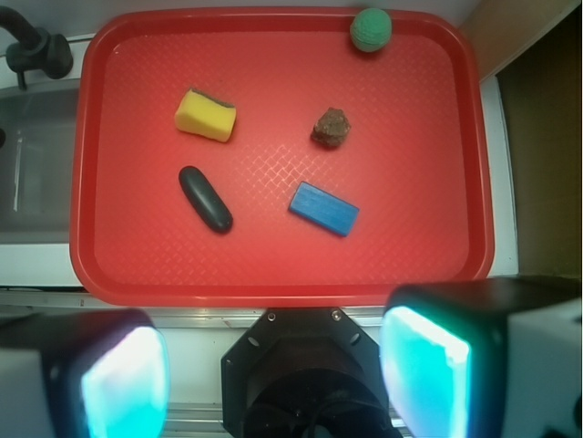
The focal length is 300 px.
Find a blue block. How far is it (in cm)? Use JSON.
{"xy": [323, 209], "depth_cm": 27.0}
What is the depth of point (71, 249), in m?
0.268
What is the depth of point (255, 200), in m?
0.282
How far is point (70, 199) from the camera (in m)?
0.285
